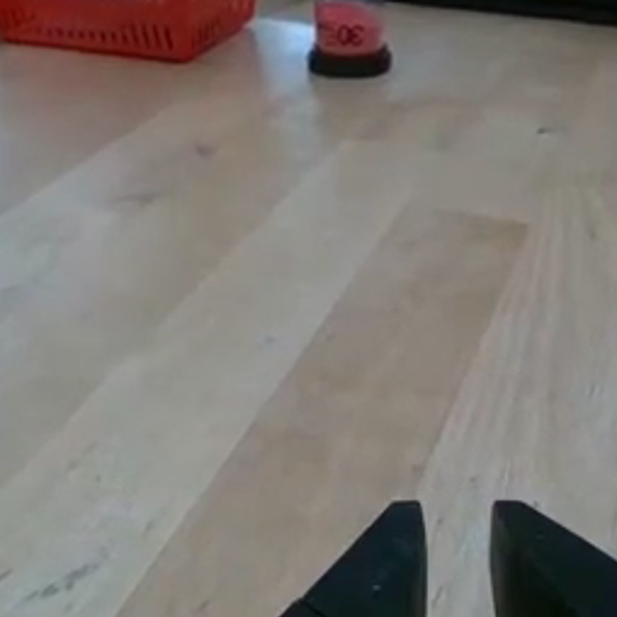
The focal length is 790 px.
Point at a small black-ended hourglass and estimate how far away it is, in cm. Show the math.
Pixel: (353, 54)
Edge pixels: (314, 10), (382, 10)
Size in pixels = 382 - 314 = 68 px
True size ≈ 3.5 cm
Distance from the camera = focal length · true size / size in pixels = 790 · 3.5 / 68 = 40.7 cm
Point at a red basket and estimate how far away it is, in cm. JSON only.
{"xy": [154, 1], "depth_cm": 41.0}
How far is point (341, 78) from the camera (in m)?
0.412
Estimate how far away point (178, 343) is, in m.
0.232
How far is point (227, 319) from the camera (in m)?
0.243
